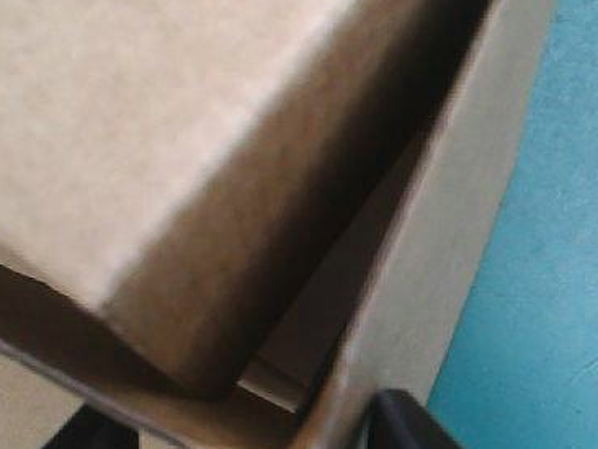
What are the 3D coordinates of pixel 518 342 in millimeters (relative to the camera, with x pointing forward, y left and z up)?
(260, -69, -37)

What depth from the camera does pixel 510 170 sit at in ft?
0.836

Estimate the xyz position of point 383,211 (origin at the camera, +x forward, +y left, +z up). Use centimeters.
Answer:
(27.4, -2.8, 0.4)

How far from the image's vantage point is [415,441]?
10.1 cm

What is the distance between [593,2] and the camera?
0.269 m

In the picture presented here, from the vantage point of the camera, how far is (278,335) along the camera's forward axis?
0.275 m

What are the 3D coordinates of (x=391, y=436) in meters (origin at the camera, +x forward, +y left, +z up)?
(0.105, -0.012, -0.027)

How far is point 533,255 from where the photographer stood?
0.860 feet

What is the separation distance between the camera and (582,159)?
263 mm

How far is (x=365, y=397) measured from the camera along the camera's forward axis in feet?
0.385

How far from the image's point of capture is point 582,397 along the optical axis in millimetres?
254

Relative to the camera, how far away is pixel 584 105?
0.871ft
